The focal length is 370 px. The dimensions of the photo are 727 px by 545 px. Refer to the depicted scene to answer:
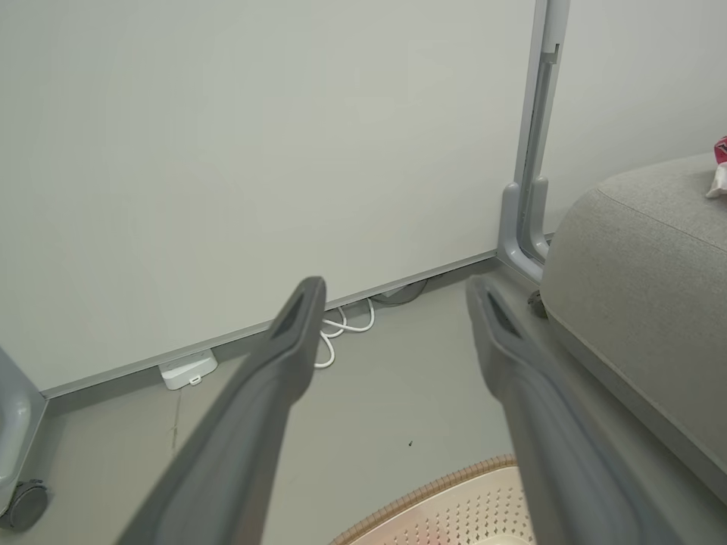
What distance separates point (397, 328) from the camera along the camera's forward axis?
2.602ft

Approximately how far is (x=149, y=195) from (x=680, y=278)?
696 millimetres

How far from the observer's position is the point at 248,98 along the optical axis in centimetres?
52.9

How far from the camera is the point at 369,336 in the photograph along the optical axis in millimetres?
784

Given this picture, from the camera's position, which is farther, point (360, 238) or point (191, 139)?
point (360, 238)

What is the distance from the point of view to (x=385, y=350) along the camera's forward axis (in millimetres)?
747

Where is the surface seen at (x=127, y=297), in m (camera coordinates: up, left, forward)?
(-0.038, 0.371, 0.628)

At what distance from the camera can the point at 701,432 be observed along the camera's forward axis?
38.0 cm

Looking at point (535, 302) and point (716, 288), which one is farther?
point (535, 302)

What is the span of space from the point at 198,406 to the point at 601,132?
100.2 cm

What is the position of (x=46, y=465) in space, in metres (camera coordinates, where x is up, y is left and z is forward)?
(-0.310, 0.507, 0.637)

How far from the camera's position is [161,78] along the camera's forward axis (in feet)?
1.601

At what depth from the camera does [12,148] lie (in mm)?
479

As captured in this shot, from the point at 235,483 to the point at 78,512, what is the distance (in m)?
0.712

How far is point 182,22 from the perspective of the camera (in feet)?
1.518

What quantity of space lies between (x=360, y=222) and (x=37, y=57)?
1.557ft

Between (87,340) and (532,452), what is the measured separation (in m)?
0.754

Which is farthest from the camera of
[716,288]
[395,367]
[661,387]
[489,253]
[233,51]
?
[489,253]

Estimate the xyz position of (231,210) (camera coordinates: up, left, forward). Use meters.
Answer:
(0.099, 0.205, 0.606)

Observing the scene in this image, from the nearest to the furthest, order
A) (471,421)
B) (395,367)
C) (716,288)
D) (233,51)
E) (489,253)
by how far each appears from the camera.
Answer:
1. (716,288)
2. (233,51)
3. (471,421)
4. (395,367)
5. (489,253)

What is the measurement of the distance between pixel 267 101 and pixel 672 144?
1.002 meters

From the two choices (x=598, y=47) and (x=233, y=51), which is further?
(x=598, y=47)

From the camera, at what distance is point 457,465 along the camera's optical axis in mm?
542
